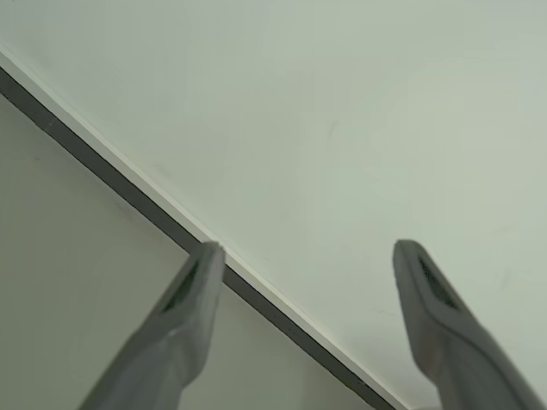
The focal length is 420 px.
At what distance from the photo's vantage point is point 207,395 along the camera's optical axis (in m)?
0.671

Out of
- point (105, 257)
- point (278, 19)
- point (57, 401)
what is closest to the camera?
point (57, 401)

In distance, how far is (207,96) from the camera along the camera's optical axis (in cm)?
66.9

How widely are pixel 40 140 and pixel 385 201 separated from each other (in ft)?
1.929

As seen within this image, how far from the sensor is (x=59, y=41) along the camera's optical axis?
26.15 inches

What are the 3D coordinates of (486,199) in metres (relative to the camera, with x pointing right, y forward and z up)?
(0.351, 0.674, 0.009)

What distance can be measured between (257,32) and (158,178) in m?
0.309

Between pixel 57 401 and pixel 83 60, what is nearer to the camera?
pixel 57 401

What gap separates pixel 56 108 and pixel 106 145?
0.095 meters

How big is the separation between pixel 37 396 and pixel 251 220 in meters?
0.415

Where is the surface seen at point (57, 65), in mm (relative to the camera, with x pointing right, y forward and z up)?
(-338, 684, 220)

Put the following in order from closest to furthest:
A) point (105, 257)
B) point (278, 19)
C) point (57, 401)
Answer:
point (57, 401), point (278, 19), point (105, 257)

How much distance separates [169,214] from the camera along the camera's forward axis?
784 millimetres

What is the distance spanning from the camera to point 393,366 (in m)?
0.910

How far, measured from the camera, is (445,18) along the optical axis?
55.7cm

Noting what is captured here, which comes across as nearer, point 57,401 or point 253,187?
point 57,401

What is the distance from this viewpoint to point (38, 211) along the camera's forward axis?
648mm

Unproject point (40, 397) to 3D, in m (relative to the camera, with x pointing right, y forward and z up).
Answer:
(-0.276, 0.501, -0.229)

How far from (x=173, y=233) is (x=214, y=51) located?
1.142 ft

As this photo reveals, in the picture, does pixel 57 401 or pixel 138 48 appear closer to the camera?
pixel 57 401

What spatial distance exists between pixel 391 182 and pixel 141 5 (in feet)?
1.511

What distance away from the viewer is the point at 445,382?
7.3 cm

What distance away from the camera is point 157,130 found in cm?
71.3
